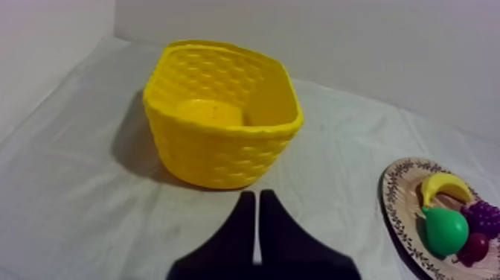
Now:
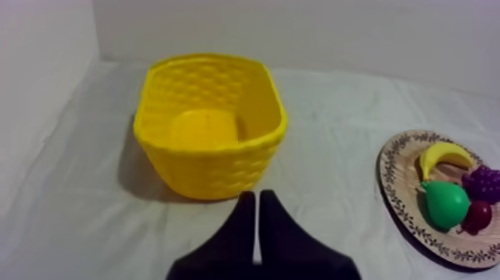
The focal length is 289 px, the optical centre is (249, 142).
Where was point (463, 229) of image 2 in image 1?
[458, 259]
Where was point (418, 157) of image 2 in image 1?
[420, 184]
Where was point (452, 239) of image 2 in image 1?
[448, 267]
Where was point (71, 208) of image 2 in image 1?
[55, 170]
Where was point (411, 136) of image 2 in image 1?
[414, 163]
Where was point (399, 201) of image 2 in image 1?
[399, 221]
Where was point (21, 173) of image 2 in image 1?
[11, 126]
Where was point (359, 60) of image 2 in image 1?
[371, 84]
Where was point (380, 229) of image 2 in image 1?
[378, 247]
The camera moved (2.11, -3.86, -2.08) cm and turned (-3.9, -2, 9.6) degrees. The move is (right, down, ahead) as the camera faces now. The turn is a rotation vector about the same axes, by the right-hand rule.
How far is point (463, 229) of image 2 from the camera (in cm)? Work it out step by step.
Same point in image 1: (458, 259)
Lens distortion: too large to triangulate
Estimated depth ≈ 36.7 cm
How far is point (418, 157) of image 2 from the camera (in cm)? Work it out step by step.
Same point in image 1: (420, 184)
Lens distortion: too large to triangulate
Estimated depth ≈ 49.0 cm
